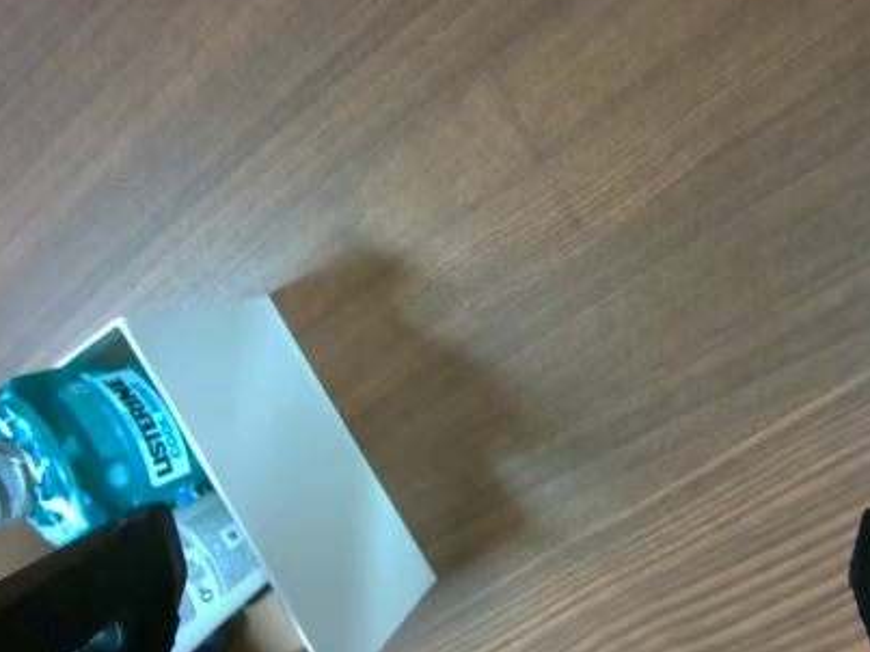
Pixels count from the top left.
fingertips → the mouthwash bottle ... 0.250 meters
